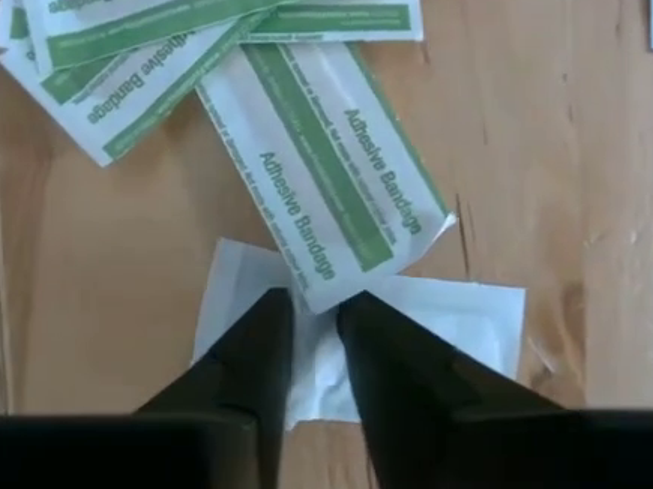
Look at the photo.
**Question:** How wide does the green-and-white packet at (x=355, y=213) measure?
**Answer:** approximately 0.029 m

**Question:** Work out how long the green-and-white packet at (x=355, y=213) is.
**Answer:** approximately 0.047 m

